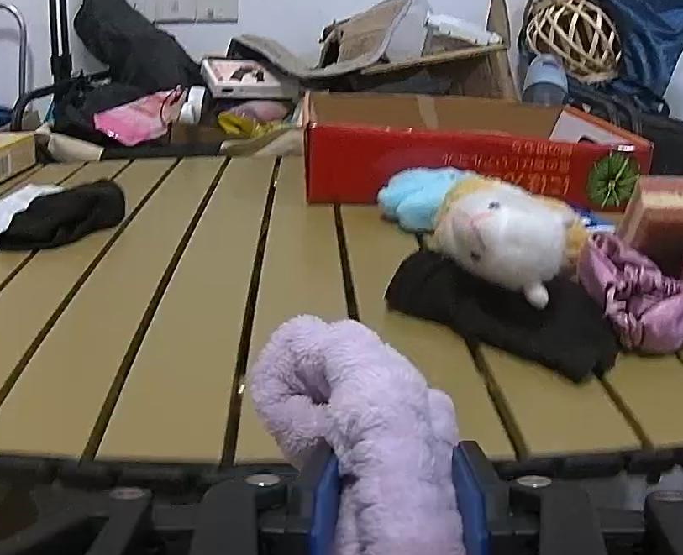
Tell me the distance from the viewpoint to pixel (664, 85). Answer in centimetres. 106.2 cm, roughly.
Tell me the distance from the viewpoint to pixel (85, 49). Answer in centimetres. 112.2 cm, roughly.
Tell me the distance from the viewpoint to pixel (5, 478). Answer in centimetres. 22.9 cm, roughly.
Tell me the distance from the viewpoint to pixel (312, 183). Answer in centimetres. 53.8 cm, roughly.
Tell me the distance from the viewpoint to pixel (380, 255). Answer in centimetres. 44.1 cm, roughly.
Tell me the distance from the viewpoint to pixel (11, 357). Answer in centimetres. 30.1 cm, roughly.
